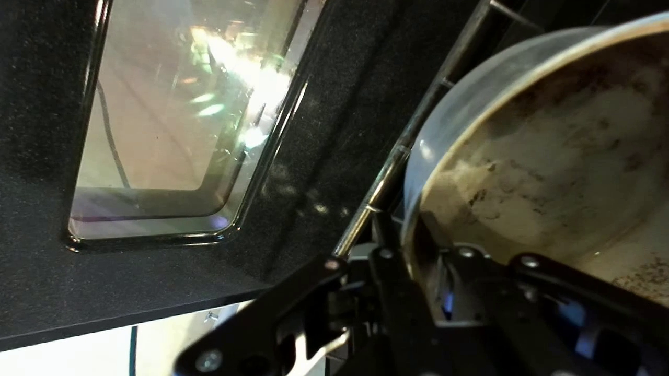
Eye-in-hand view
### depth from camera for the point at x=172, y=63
28.4 cm

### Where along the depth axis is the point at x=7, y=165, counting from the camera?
21.7 cm

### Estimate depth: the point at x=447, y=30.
36.1 cm

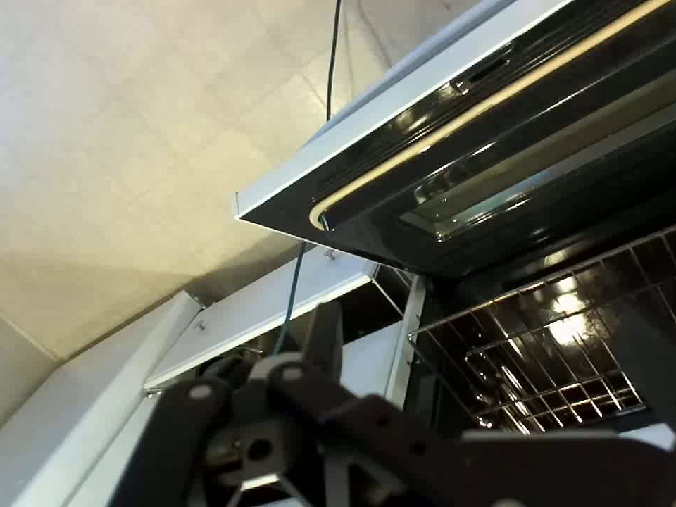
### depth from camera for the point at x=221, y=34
129.8 cm

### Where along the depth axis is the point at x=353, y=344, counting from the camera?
110.6 cm

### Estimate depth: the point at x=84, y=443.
133.1 cm

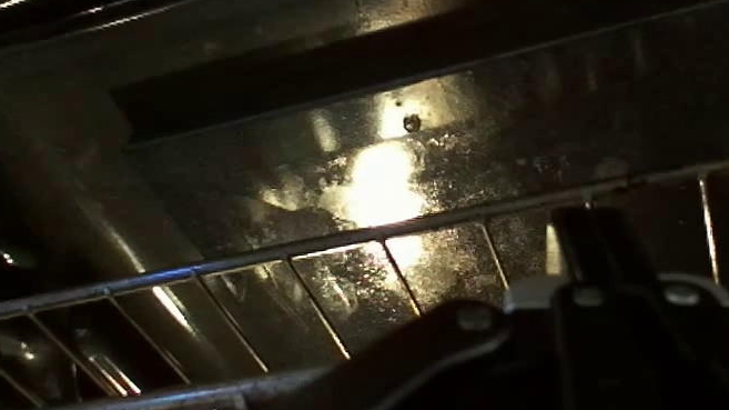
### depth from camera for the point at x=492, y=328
11.8 cm

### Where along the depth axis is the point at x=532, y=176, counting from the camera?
48.3 cm

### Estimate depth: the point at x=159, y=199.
53.4 cm

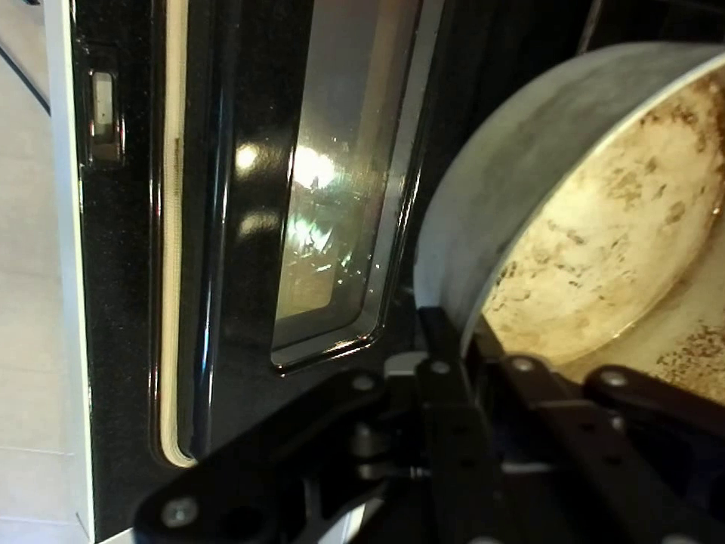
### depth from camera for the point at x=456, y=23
45.2 cm

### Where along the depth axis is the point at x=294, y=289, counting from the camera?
54.6 cm

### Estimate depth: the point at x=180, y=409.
45.9 cm

